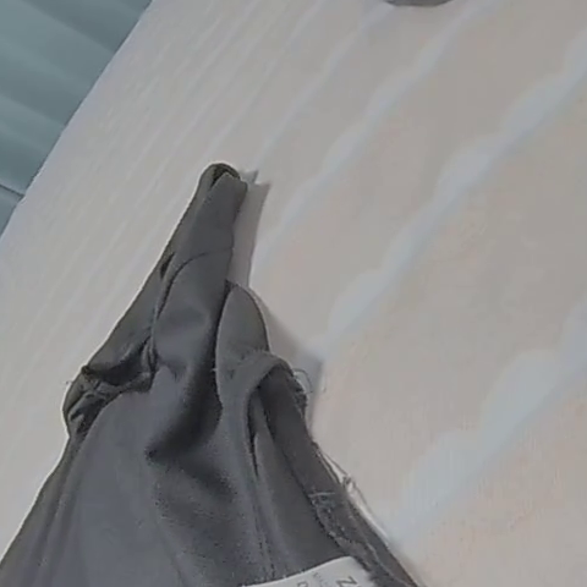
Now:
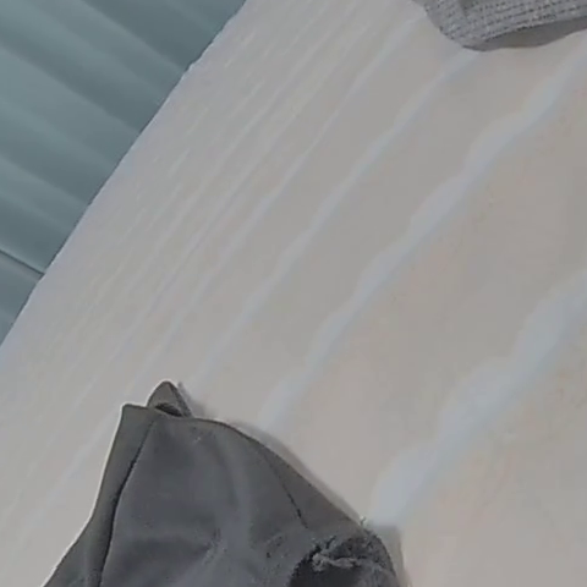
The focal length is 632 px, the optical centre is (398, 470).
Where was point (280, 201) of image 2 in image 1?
[232, 137]
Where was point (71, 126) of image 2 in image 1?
[51, 52]
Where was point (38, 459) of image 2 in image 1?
[28, 372]
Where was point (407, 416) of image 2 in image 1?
[306, 317]
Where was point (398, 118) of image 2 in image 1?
[326, 66]
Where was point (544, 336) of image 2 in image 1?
[399, 254]
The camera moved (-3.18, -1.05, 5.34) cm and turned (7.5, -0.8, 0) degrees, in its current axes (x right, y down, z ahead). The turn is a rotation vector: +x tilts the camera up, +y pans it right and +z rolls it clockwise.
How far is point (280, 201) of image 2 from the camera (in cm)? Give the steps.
Match in image 1: (232, 137)
Lens distortion: too large to triangulate
Estimated depth ≈ 30.5 cm
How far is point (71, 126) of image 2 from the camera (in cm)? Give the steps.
Match in image 1: (51, 52)
Lens distortion: too large to triangulate
Estimated depth ≈ 118.3 cm
